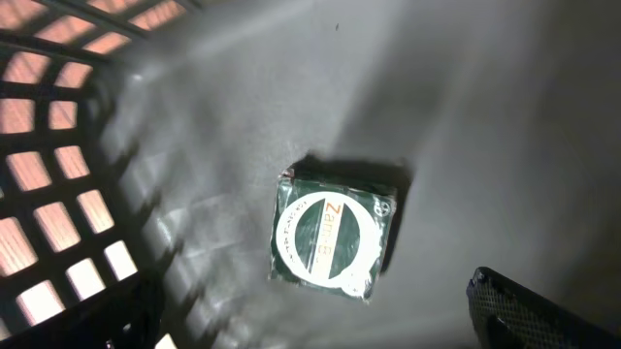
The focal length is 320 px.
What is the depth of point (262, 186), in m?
0.190
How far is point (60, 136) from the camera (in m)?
0.178
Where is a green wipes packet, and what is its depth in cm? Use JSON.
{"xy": [335, 211], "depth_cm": 16.3}
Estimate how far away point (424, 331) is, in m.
0.190
